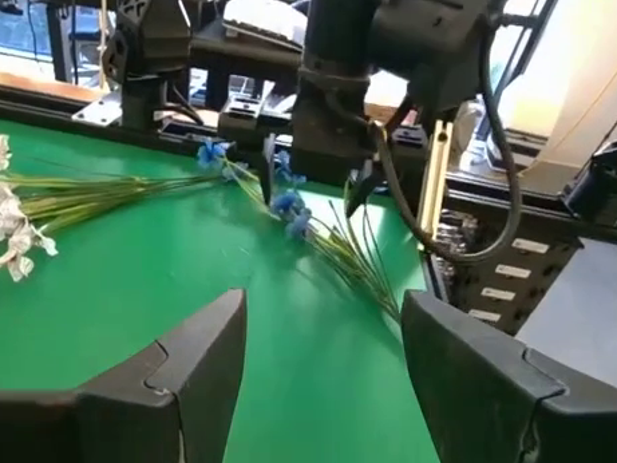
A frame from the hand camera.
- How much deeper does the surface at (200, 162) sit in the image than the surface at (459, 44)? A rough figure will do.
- Along the optical axis, the surface at (200, 162) is offset behind the surface at (459, 44) by 27 cm.
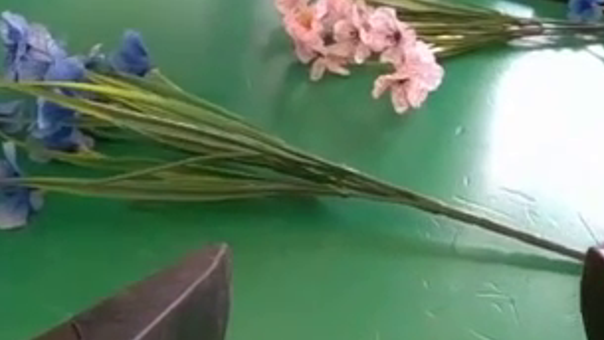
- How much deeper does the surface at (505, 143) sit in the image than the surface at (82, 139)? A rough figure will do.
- Along the optical axis, the surface at (505, 143) is offset behind the surface at (82, 139) by 6 cm.
